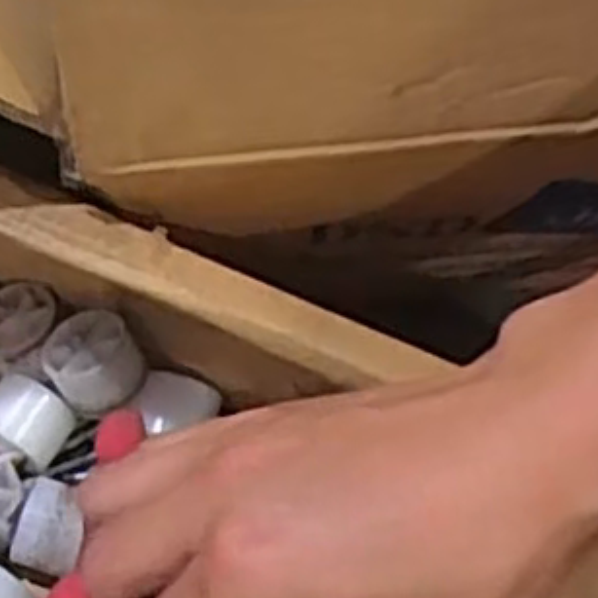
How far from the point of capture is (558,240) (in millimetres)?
477

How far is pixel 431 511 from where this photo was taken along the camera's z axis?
28.7cm

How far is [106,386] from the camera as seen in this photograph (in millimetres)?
449

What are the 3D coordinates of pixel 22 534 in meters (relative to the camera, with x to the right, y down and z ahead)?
(-0.103, 0.088, 0.447)

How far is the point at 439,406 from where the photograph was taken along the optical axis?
30.4 cm

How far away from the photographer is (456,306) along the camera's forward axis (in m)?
0.52

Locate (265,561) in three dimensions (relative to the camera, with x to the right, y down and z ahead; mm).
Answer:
(-8, 61, 283)

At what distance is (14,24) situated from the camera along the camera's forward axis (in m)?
0.39

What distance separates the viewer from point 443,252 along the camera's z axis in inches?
18.64

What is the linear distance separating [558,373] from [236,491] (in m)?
0.08

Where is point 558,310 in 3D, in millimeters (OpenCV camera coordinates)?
(63, 4, 312)

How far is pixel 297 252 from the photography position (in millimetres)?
459

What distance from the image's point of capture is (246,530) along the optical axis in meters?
0.29
